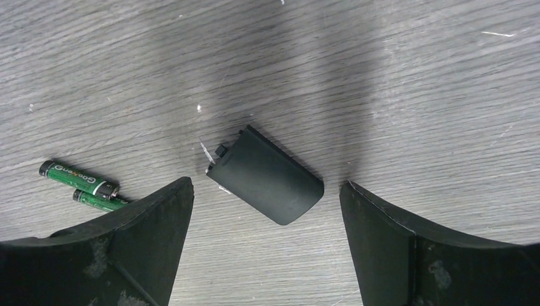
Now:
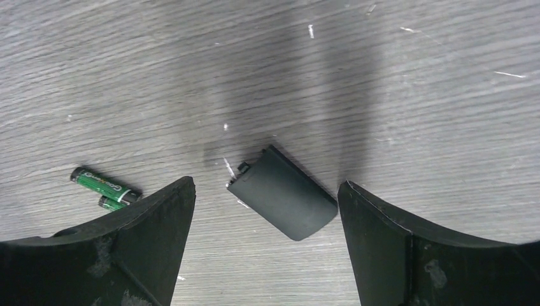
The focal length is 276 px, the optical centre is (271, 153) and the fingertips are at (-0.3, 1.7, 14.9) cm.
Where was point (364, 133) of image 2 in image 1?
[345, 107]
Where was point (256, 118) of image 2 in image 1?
[231, 97]
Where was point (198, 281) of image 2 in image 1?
[186, 272]
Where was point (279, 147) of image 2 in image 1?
[257, 127]
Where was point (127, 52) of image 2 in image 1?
[84, 31]
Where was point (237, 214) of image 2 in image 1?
[219, 200]
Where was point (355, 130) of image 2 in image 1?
[335, 104]
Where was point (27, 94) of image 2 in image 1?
out of view
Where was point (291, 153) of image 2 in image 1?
[270, 133]
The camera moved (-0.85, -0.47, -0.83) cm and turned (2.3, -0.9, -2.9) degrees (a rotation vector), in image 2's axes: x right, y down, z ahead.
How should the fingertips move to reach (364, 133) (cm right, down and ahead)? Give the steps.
In image 1: (345, 107)
Lens distortion: small
Without the rotation = (345, 107) rotated by (-2.3, 0.9, 2.9) degrees = (351, 122)
Parallax in x = 351 − 364 = -13 px
Pixels from centre = 351 − 271 = 80 px
Depth = (focal length × move right − pixels from centre × move ahead) / parallax = (276 × (-0.85) − 80 × (-0.83)) / (-13) = (-234.6 − (-66.4)) / (-13) = -168.2 / (-13) = 12.9 cm
Right of the camera = (x − centre x) × depth / focal length = (364 − 271) × 12.9 / 276 = 4.3 cm
Down from the camera = (y − centre y) × depth / focal length = (133 − 153) × 12.9 / 276 = -0.9 cm
From the fingertips = (right, down, depth) − fingertips = (4.3, -0.9, 12.9) − (-0.3, 1.7, 14.9) = (4.6, -2.6, -2.0) cm
Between the fingers? no
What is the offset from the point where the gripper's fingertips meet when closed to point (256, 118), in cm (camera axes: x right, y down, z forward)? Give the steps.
In image 1: (231, 97)
Lens distortion: small
Without the rotation = (231, 97) rotated by (-2.3, 0.9, 2.9) degrees = (238, 107)
Parallax in x = 238 − 256 = -18 px
Pixels from centre = 238 − 271 = -33 px
Depth = (focal length × move right − pixels from centre × move ahead) / parallax = (276 × (-0.85) − (-33) × (-0.83)) / (-18) = (-234.6 − 27.39) / (-18) = -261.99 / (-18) = 14.6 cm
Right of the camera = (x − centre x) × depth / focal length = (256 − 271) × 14.6 / 276 = -0.8 cm
Down from the camera = (y − centre y) × depth / focal length = (118 − 153) × 14.6 / 276 = -1.9 cm
From the fingertips = (right, down, depth) − fingertips = (-0.8, -1.9, 14.6) − (-0.3, 1.7, 14.9) = (-0.5, -3.6, -0.3) cm
Between the fingers? no
